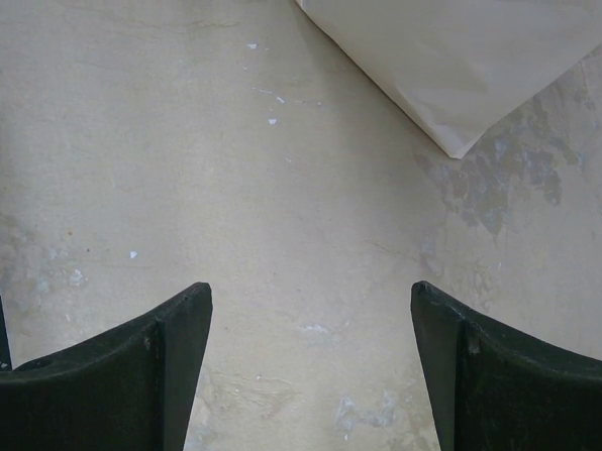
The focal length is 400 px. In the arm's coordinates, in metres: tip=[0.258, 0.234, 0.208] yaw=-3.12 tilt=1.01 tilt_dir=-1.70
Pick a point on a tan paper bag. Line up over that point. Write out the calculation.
Tan paper bag: pixel (459, 63)
Spot straight below the gripper: (259, 289)
Offset right in the picture ≈ 0.124 m
Offset up in the picture ≈ 0.156 m
Picture right, in the arm's axes = (cos(yaw), sin(yaw)) = (cos(-3.12), sin(-3.12)) = (-1.000, -0.022)
Picture up, in the arm's axes = (-sin(yaw), cos(yaw)) = (0.022, -1.000)
Move = offset right × picture right + offset up × picture up = 0.124 × (-1.000, -0.022) + 0.156 × (0.022, -1.000) = (-0.121, -0.159) m
Goal = tip + move = (0.258, 0.234) + (-0.121, -0.159) = (0.137, 0.075) m
Length of the move = √((-0.121)² + (-0.159)²) = 0.200 m
Lined up already (within 0.02 m)? 0.200 ≥ 0.02, so no
